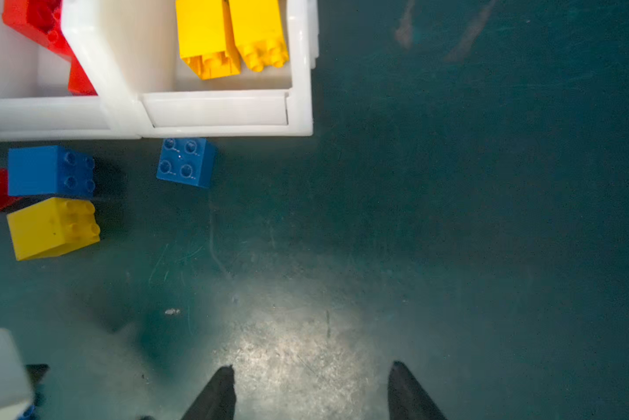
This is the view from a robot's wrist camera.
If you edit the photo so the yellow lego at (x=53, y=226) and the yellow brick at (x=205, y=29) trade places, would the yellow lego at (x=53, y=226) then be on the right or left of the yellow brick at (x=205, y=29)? Right
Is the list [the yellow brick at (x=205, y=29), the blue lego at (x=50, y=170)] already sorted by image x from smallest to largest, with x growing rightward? No
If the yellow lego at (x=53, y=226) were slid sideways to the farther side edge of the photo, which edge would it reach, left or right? Right
